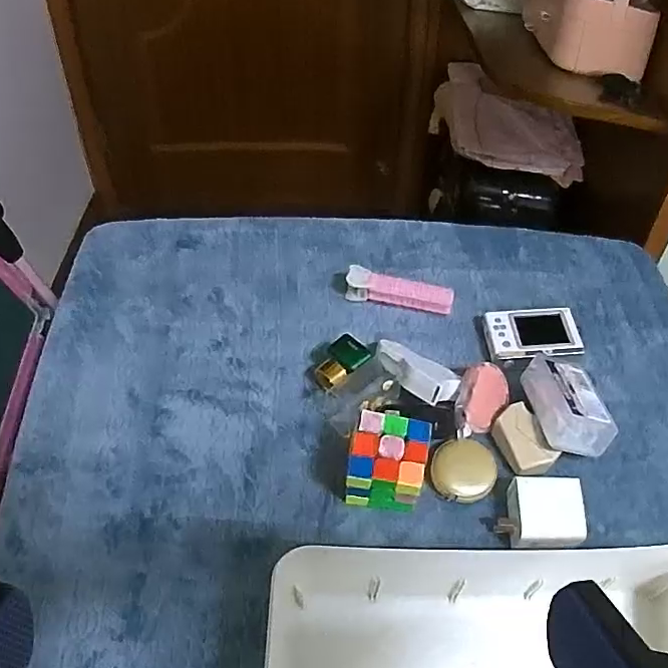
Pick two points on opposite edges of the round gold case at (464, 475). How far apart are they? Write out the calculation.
Physical size: about 5.3 cm
Edge pixels: (464, 437), (464, 504)
Size in pixels = 504 - 437 = 67 px
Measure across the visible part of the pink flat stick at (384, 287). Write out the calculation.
Physical size: about 10.3 cm
Edge pixels: (344, 281), (453, 299)
Size in pixels = sqrt((453 - 344)^2 + (299 - 281)^2) = 110 px
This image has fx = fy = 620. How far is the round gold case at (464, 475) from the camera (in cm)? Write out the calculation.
Distance from the camera = focal length * physical size / size in pixels = 620 * 5.3 / 67 = 49.0 cm
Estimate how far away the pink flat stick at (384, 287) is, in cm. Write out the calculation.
Distance from the camera = focal length * physical size / size in pixels = 620 * 10.3 / 110 = 58.1 cm
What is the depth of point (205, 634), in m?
0.414
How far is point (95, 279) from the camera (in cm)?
60.7
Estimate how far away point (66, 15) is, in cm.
116.5
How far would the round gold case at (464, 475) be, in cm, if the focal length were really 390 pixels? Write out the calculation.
Distance from the camera = focal length * physical size / size in pixels = 390 * 5.3 / 67 = 30.9 cm
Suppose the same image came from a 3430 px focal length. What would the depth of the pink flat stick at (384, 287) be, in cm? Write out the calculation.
Distance from the camera = focal length * physical size / size in pixels = 3430 * 10.3 / 110 = 321.2 cm
